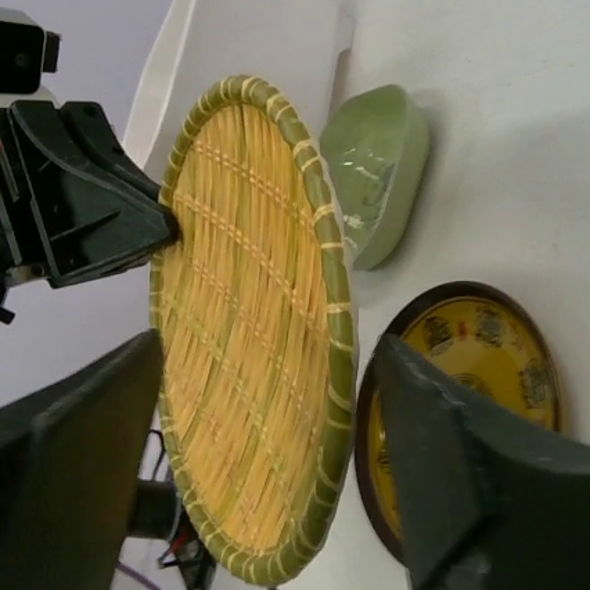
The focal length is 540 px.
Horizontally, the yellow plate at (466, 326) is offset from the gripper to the right.
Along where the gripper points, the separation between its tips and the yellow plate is nine centimetres.
